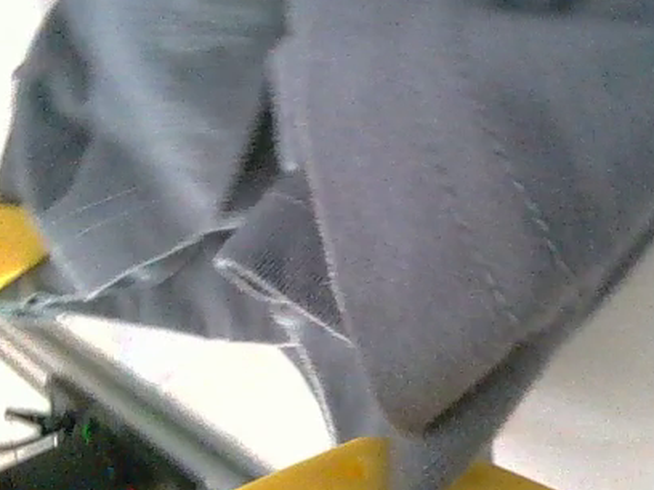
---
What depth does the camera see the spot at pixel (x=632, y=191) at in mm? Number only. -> 88
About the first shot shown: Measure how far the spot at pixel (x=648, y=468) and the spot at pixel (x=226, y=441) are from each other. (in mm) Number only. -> 212
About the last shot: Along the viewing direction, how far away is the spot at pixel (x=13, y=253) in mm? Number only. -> 189
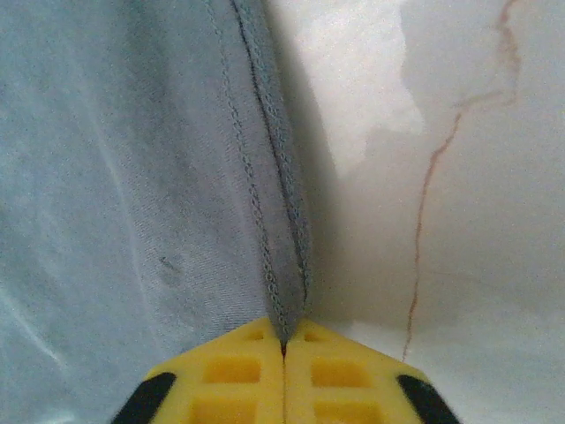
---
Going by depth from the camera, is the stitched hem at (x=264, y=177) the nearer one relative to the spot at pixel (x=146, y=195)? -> yes
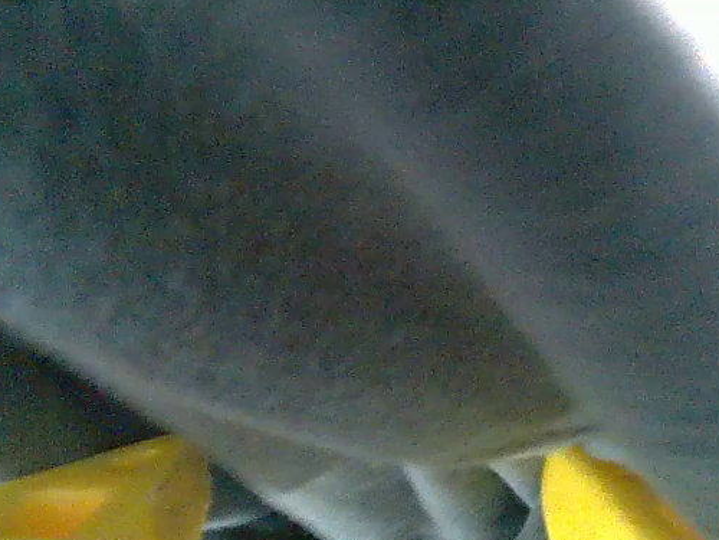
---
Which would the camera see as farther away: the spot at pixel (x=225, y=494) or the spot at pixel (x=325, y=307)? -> spot at pixel (x=225, y=494)
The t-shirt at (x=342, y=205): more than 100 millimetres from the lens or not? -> no
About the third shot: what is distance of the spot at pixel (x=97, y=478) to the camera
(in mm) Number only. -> 76
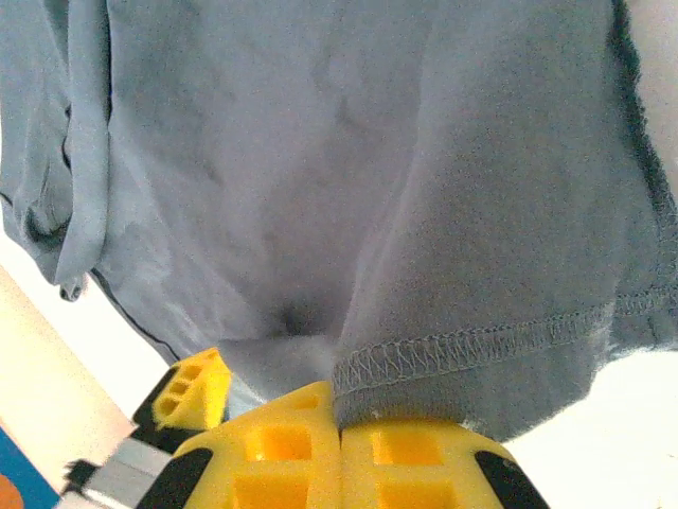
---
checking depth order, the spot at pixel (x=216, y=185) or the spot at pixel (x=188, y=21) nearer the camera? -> spot at pixel (x=188, y=21)
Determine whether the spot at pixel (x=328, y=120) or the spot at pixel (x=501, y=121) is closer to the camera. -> spot at pixel (x=501, y=121)
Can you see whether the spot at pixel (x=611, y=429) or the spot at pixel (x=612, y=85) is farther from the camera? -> spot at pixel (x=611, y=429)
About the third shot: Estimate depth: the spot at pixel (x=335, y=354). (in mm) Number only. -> 68
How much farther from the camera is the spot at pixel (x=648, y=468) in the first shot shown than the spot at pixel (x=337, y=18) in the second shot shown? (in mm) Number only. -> 73
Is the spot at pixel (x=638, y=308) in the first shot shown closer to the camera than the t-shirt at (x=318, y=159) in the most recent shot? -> yes
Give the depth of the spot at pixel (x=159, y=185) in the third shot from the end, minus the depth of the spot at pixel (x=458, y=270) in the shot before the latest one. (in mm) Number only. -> 37
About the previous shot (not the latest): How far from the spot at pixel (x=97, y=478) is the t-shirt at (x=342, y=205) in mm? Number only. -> 50
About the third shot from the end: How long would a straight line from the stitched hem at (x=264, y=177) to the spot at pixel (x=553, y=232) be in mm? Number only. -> 60
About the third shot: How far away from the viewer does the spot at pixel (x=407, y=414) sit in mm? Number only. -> 75
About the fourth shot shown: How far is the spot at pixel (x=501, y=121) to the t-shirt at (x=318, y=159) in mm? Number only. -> 124
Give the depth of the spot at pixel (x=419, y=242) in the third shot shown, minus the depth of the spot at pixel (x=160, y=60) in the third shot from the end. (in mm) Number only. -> -26
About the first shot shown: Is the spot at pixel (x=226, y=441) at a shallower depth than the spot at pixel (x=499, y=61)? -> no
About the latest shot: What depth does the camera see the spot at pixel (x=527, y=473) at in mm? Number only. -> 249
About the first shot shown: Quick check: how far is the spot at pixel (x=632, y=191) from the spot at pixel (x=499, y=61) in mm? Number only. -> 28
